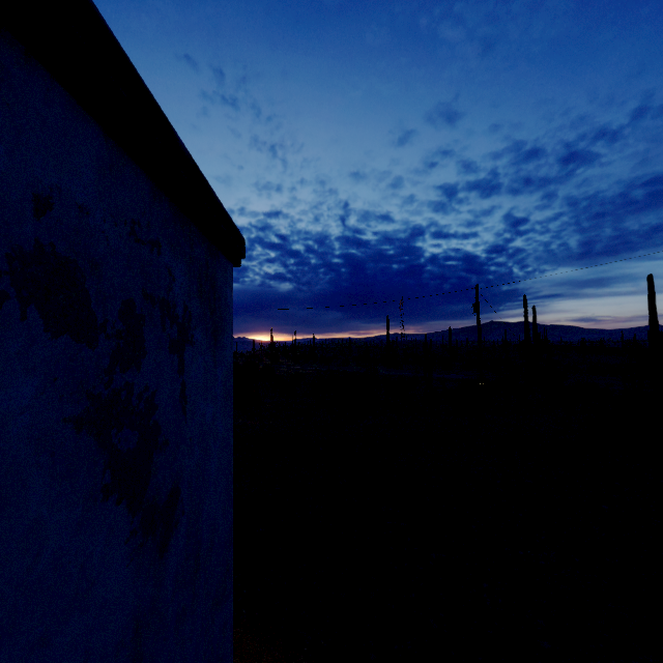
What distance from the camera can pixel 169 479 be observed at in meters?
1.63

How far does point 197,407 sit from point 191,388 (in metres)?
0.16

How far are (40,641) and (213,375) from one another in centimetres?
157

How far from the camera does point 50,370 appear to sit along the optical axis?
92 cm

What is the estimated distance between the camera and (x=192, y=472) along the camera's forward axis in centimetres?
193

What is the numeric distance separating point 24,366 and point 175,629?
165cm

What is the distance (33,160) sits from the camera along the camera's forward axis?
2.86ft

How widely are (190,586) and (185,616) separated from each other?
5.2 inches

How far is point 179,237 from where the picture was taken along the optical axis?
5.91 ft

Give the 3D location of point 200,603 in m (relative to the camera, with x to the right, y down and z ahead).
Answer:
(-0.80, 1.66, 2.03)

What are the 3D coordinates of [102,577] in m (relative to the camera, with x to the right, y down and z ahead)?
(-0.78, 0.83, 1.12)

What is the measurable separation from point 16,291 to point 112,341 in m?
0.40

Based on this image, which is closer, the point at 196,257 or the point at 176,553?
the point at 176,553

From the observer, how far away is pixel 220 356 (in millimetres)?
2514

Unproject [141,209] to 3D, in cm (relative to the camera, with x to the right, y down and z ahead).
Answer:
(-81, -52, 141)

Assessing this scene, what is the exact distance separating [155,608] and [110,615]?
0.40 metres

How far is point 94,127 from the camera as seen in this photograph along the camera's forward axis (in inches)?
44.0

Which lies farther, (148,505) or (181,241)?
(181,241)

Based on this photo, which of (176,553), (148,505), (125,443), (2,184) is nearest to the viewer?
(2,184)

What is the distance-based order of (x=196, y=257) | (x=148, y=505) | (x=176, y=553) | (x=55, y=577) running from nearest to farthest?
(x=55, y=577), (x=148, y=505), (x=176, y=553), (x=196, y=257)

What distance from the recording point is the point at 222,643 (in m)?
2.46

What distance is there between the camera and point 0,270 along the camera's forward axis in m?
0.78

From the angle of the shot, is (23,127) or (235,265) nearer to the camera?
(23,127)
